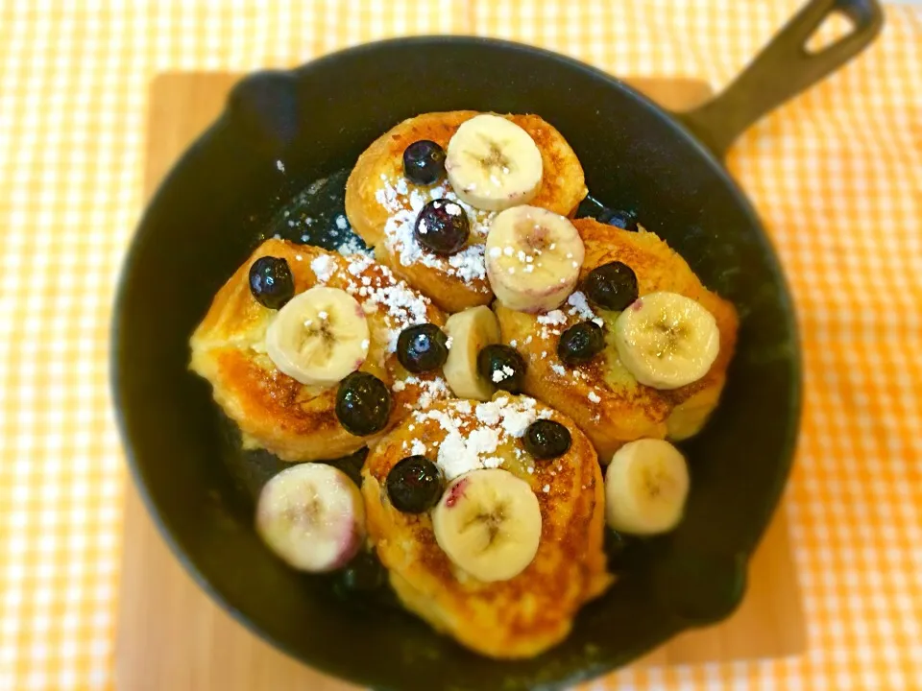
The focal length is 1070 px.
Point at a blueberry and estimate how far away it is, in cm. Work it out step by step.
Location: (363, 404)
Edges: (359, 371), (365, 435)
Span in pixels = sqrt((365 - 359)**2 + (435 - 371)**2) = 64 px
True span ~ 1.7 cm
Depth = focal length * true span / span in pixels = 1070 * 1.7 / 64 = 28.4 cm
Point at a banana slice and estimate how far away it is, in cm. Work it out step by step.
Location: (489, 524)
Edges: (466, 473), (512, 577)
Span in pixels = sqrt((512 - 466)**2 + (577 - 473)**2) = 114 px
True span ~ 3.0 cm
Depth = focal length * true span / span in pixels = 1070 * 3.0 / 114 = 28.2 cm
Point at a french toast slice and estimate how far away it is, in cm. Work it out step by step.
Location: (552, 564)
Edges: (424, 411), (556, 641)
Span in pixels = sqrt((556 - 424)**2 + (641 - 411)**2) = 265 px
True span ~ 7.2 cm
Depth = focal length * true span / span in pixels = 1070 * 7.2 / 265 = 29.1 cm
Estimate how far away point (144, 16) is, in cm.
36.6
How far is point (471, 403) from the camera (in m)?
0.301
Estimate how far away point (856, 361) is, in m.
0.350
